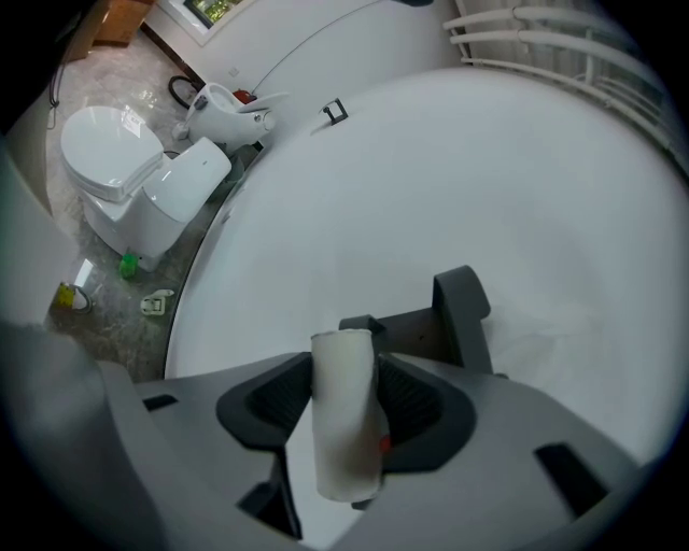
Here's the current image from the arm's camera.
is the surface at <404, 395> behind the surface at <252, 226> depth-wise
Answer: no
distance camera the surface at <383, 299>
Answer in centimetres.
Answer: 17.9
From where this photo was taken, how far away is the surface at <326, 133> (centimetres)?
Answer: 60.3
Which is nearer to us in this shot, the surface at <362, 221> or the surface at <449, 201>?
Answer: surface at <449, 201>
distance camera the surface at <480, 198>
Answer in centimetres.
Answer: 16.8
